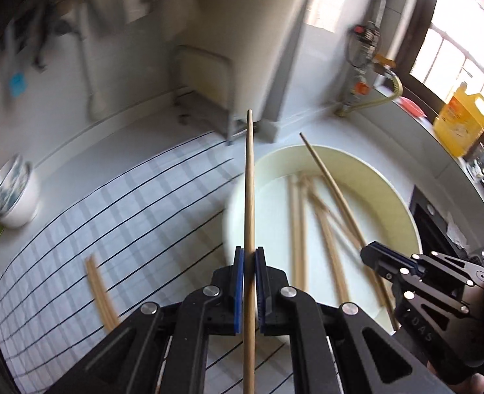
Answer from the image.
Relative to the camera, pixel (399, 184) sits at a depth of 0.393 metres.
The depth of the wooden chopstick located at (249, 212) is 0.137 metres.
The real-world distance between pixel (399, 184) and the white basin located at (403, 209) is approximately 0.208 metres.
